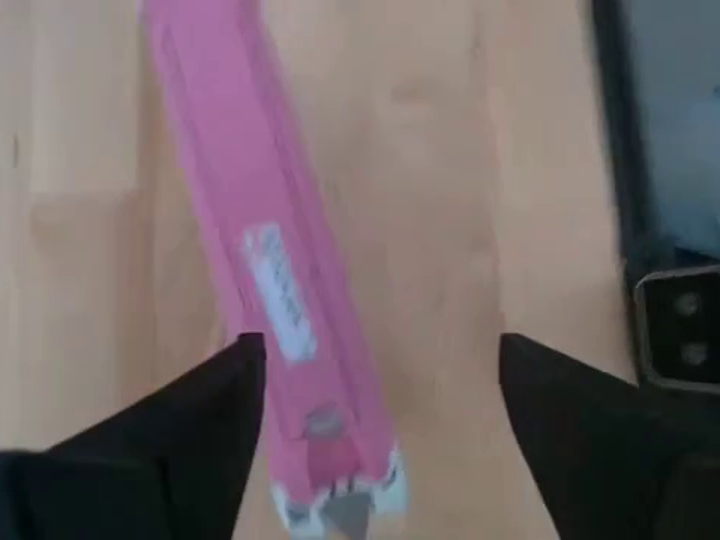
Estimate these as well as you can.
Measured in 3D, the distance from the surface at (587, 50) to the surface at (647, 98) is 3.6 cm.
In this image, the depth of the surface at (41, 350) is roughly 17.8 cm.
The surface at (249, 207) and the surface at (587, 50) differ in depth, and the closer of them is the surface at (249, 207).
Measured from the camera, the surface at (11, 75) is 19.0 cm away.
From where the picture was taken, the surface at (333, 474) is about 13.2 cm away.
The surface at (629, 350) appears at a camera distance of 21.1 cm.
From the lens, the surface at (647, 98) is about 23.1 cm away.
